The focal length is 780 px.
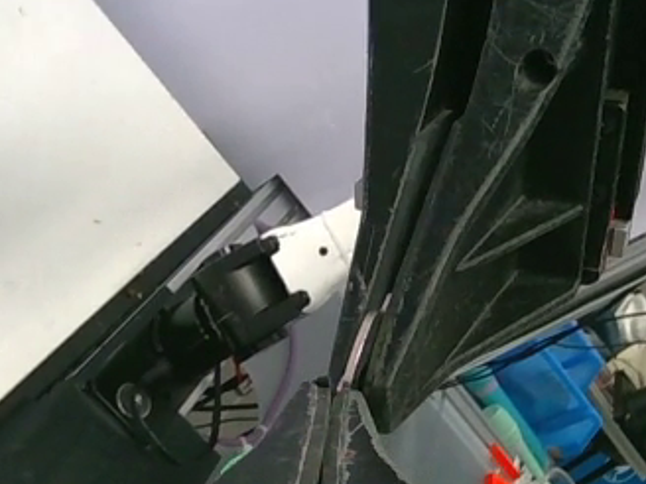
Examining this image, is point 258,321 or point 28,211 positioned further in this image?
point 28,211

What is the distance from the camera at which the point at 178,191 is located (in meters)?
0.780

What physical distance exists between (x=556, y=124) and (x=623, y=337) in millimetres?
1423

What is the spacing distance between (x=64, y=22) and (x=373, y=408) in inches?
28.09

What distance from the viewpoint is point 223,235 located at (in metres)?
0.795

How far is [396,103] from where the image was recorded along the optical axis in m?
0.172

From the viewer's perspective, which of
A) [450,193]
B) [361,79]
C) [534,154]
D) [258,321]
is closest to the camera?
[450,193]

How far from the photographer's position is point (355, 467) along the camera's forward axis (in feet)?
0.322

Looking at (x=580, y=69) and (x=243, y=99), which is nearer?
(x=580, y=69)

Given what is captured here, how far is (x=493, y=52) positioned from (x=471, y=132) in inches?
0.68

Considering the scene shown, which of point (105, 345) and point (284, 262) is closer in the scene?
point (284, 262)

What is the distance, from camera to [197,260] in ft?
2.473

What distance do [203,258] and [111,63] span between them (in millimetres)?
217

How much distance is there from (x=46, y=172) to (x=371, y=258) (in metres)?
0.561

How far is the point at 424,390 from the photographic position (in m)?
0.163

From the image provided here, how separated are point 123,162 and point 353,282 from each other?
2.020 feet

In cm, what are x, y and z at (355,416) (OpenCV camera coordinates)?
(0.5, 2.8, 12.1)

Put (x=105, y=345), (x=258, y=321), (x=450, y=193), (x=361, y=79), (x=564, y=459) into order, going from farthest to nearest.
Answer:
(x=564, y=459), (x=361, y=79), (x=105, y=345), (x=258, y=321), (x=450, y=193)

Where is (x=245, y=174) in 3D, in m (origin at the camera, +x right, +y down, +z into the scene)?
(-0.088, -0.076, 0.904)

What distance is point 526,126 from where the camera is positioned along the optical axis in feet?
0.521

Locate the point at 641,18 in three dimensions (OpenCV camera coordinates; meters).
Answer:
(0.074, -0.052, 0.181)

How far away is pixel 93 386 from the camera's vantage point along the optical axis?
0.584 meters

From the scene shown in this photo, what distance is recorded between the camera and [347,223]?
0.567m
